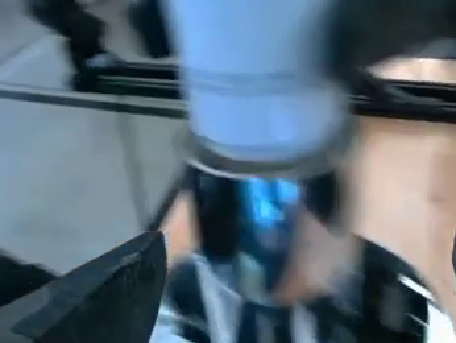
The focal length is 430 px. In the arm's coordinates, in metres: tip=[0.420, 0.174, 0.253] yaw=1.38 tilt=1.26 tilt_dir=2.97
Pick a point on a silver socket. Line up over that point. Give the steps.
Silver socket: at (264, 231)
Where the gripper would land: (312, 252)
Offset right in the image ~ -0.012 m
Offset up in the image ~ -0.008 m, ignoring height (the point only appears above the landing spot because of the viewpoint)
Image right, in the arm's axes = (cos(yaw), sin(yaw)) = (cos(1.38), sin(1.38)) = (0.190, 0.982)
Image up, in the arm's axes = (-sin(yaw), cos(yaw)) = (-0.982, 0.190)
Move = offset right * image right + offset up * image up = -0.012 * (0.190, 0.982) + (-0.008) * (-0.982, 0.190) = (0.006, -0.013) m
Goal = tip + move = (0.420, 0.174) + (0.006, -0.013) = (0.426, 0.161) m
Distance to move = sqrt(0.006**2 + (-0.013)**2) = 0.014 m
Already lined up (within 0.02 m)? 0.014 < 0.02, so yes
